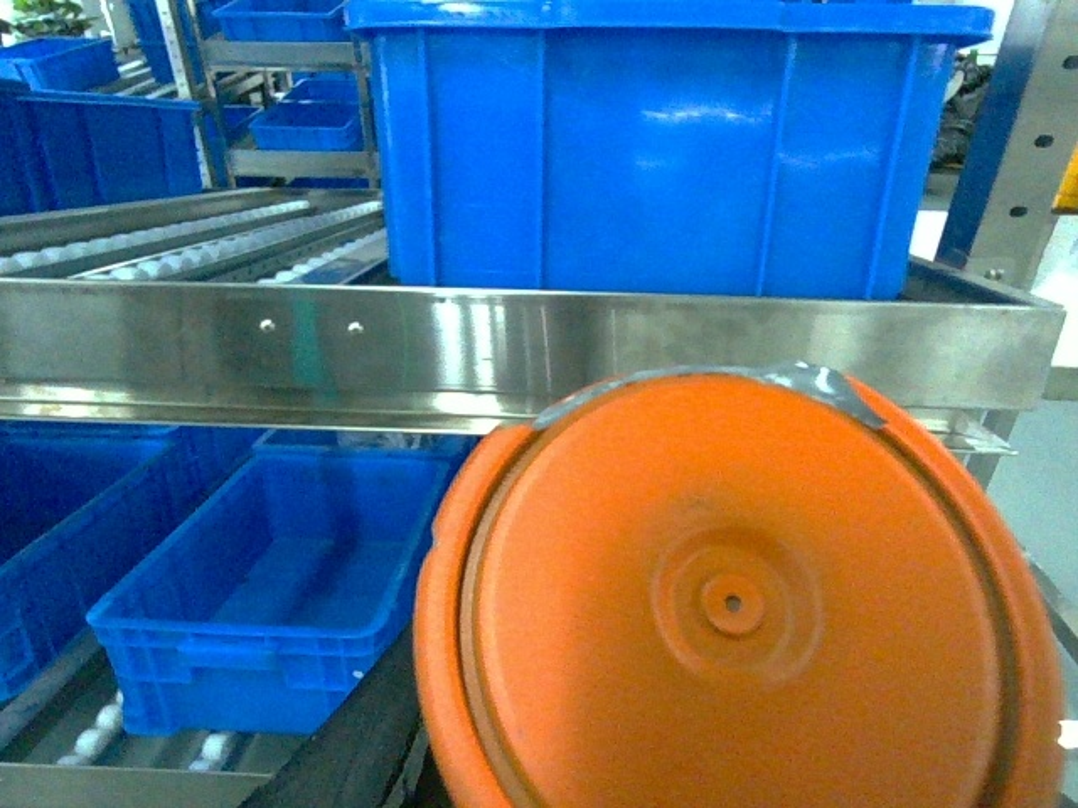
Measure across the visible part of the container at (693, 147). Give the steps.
Physical span ≈ 31.9 cm
Edge pixels: (379, 143), (928, 151)
Apparent span = √((928 − 379)² + (151 − 143)²) = 549 px
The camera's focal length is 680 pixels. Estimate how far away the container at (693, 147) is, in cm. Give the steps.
Depth = focal length × physical span ÷ apparent span = 680 × 31.9 ÷ 549 = 39.5 cm
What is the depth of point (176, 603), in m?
0.846
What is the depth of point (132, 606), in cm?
76.1
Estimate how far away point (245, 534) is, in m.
1.019
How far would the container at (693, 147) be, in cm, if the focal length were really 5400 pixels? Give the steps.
Depth = focal length × physical span ÷ apparent span = 5400 × 31.9 ÷ 549 = 313.8 cm
